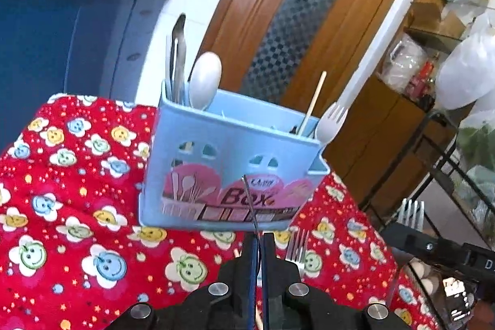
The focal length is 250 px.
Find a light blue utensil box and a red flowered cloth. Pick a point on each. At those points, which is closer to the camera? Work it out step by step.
Light blue utensil box: at (201, 153), depth ≈ 19.7 cm
Red flowered cloth: at (55, 255), depth ≈ 14.9 cm
Comparison: 14.9 < 19.7
Closer to the camera: red flowered cloth
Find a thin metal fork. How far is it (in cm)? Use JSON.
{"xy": [297, 246], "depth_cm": 29.1}
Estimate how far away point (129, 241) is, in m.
0.202
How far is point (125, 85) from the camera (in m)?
1.112
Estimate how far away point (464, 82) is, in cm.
52.8
